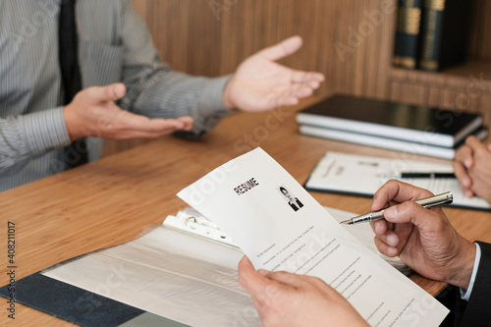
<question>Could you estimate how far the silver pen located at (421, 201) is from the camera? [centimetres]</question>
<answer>107.0 cm.</answer>
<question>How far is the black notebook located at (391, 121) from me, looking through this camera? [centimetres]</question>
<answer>155.0 cm.</answer>
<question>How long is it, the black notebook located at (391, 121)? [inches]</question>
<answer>11.2 in.</answer>
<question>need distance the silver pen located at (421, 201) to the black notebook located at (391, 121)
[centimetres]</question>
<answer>49.3 cm.</answer>
